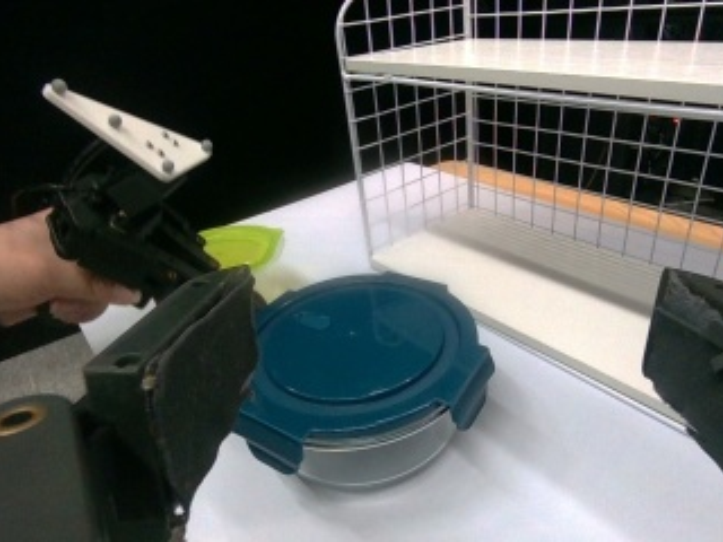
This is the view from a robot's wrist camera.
sensor-to-spot at pixel (529, 197) distance - 58.1 centimetres
camera-nearest of the spot at pixel (297, 294) and the spot at pixel (10, 75) - the spot at pixel (297, 294)
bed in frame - no
pixel of the yellow-green translucent container - (240, 242)
dark blue clip-on lid (x, y) - (362, 339)
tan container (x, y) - not in the image
